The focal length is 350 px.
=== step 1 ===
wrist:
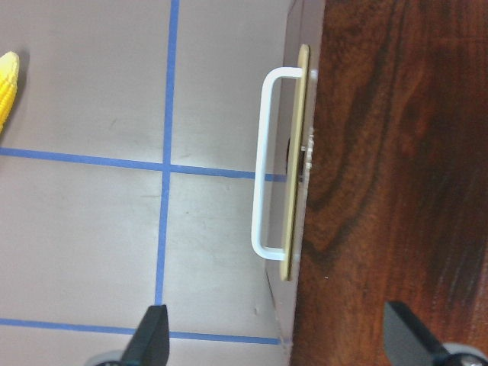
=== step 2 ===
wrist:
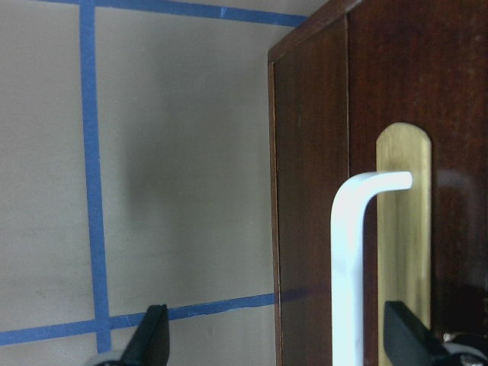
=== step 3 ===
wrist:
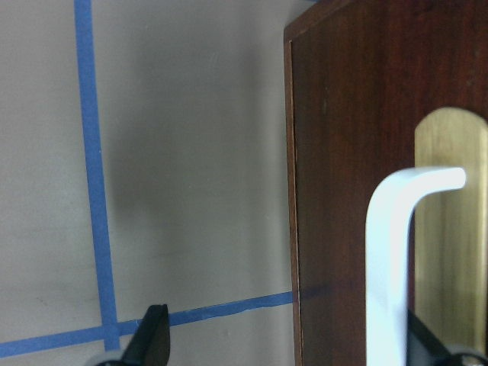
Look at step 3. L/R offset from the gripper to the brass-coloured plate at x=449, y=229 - 2.5 inches right.
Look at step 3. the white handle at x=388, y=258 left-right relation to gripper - Right.
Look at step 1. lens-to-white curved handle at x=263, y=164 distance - 12.2 inches.
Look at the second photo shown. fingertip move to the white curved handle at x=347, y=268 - 1.1 inches right, 1.0 inches up, 0.5 inches back.
